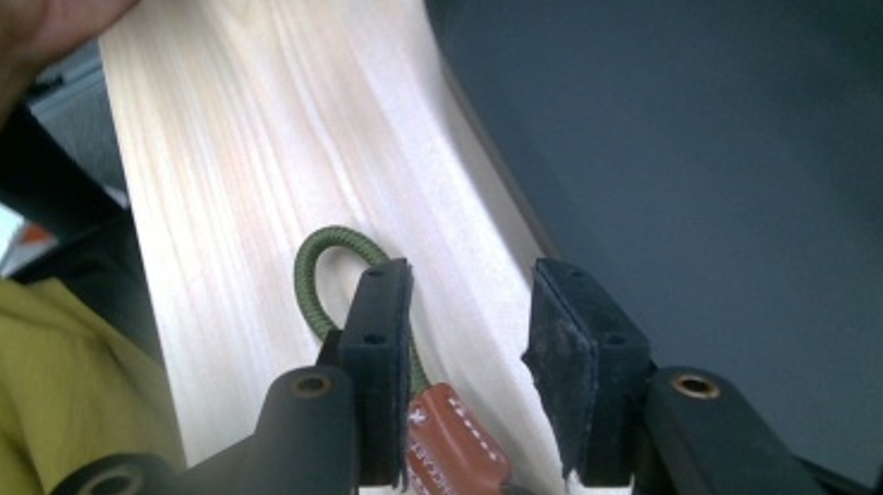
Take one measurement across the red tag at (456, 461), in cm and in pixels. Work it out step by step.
True span ≈ 2.6 cm
Opposite edges: (417, 491), (490, 436)
Apparent span = sqrt((490 - 417)^2 + (491 - 436)^2) = 91 px
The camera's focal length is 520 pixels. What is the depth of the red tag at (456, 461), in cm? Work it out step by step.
Distance from the camera = focal length * true span / apparent span = 520 * 2.6 / 91 = 14.9 cm
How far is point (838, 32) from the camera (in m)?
0.167
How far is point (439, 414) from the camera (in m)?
0.149
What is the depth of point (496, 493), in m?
0.142
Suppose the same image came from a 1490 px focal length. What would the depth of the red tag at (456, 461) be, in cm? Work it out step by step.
Distance from the camera = focal length * true span / apparent span = 1490 * 2.6 / 91 = 42.6 cm
